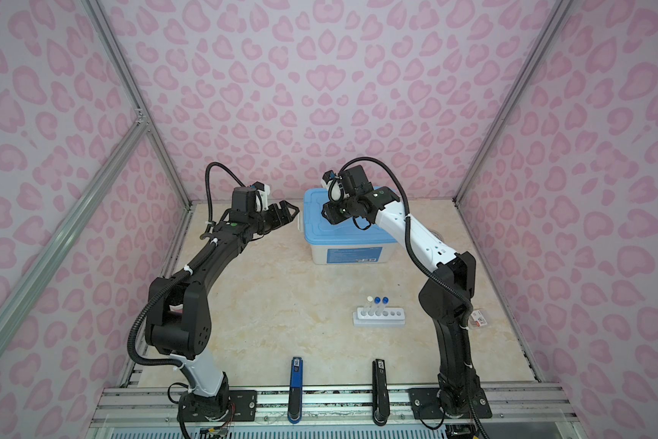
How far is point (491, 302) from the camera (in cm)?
93.2
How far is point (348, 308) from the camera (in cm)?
92.0
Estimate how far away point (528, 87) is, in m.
0.863
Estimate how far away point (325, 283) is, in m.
0.981
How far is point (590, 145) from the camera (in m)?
0.700
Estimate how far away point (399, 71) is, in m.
0.878
